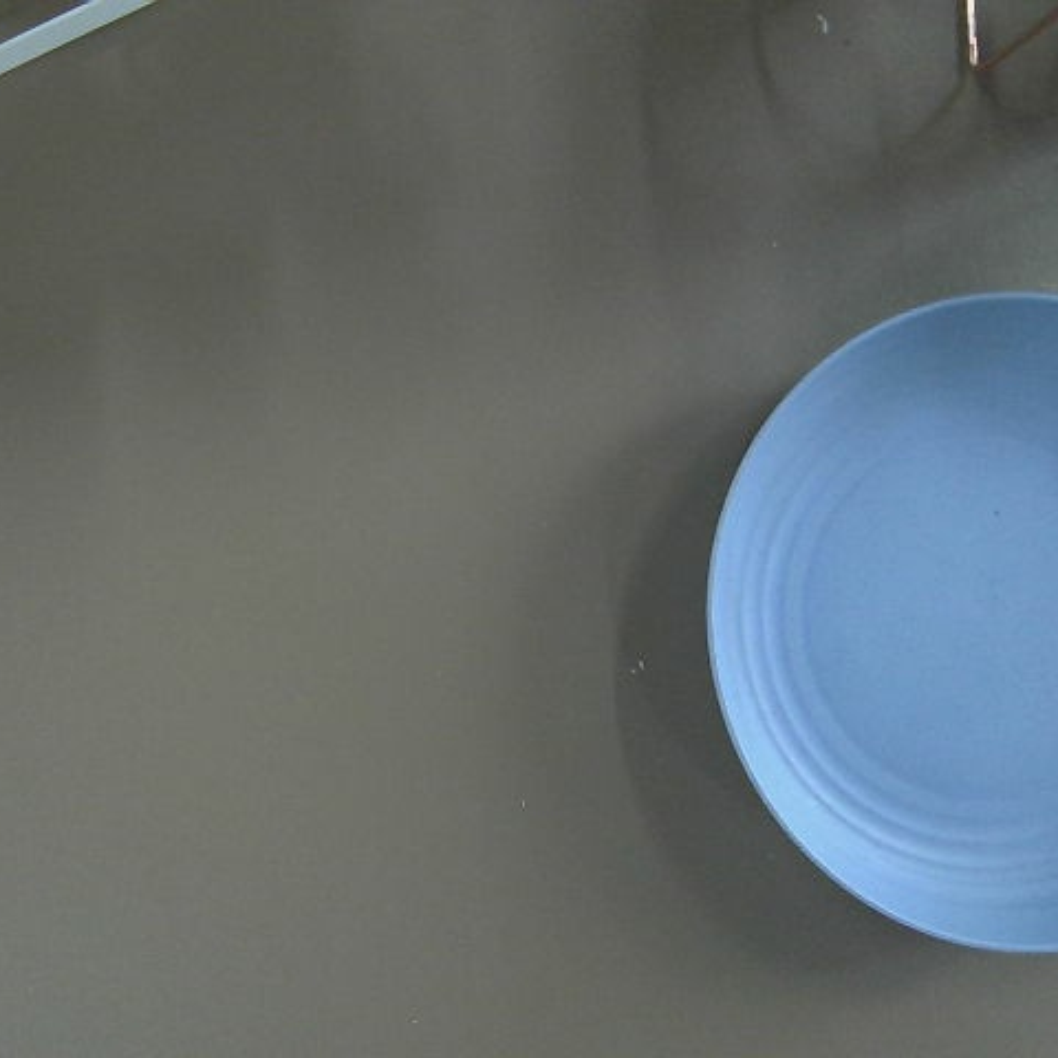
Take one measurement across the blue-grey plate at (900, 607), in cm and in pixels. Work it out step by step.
Real span: about 20.7 cm
Edge pixels: (900, 316), (900, 920)
Apparent span = 920 - 316 = 604 px
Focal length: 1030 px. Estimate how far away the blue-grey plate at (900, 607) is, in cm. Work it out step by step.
Depth = focal length * real span / apparent span = 1030 * 20.7 / 604 = 35.3 cm
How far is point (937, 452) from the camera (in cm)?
37.7
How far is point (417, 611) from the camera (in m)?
0.37
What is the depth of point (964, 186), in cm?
38.7
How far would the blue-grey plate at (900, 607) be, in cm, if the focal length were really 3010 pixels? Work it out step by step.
Depth = focal length * real span / apparent span = 3010 * 20.7 / 604 = 103.2 cm
